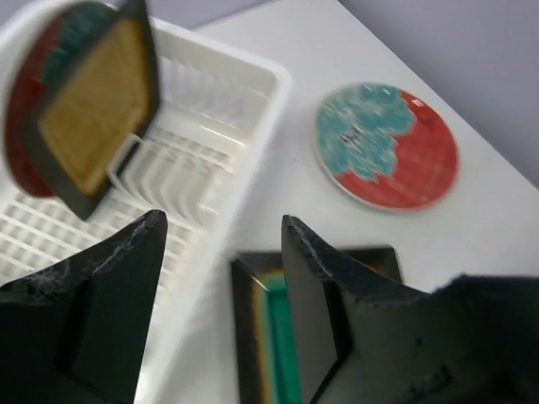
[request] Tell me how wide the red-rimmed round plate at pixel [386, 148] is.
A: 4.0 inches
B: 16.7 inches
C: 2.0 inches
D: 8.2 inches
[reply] D
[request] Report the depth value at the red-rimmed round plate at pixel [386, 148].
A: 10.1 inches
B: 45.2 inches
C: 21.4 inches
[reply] C
